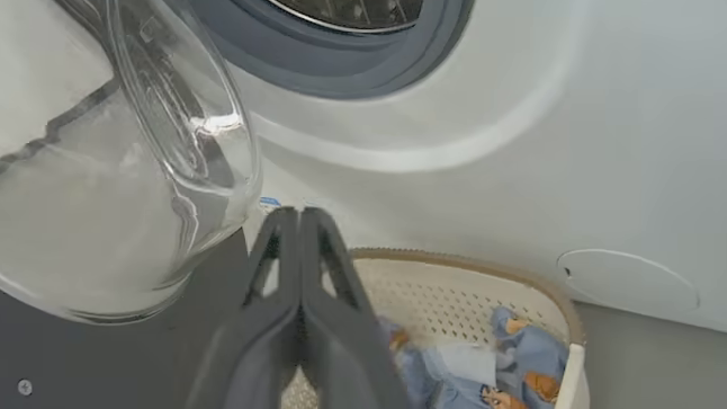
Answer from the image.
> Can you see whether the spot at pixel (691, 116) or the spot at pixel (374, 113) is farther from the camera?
the spot at pixel (374, 113)
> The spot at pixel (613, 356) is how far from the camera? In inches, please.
about 21.7 inches
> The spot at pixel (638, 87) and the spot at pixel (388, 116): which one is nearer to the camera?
the spot at pixel (638, 87)
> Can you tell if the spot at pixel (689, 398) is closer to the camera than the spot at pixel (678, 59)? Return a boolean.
false
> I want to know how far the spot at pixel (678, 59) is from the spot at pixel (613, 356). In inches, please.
about 13.3 inches
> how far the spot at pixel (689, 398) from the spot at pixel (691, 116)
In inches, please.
about 11.5 inches
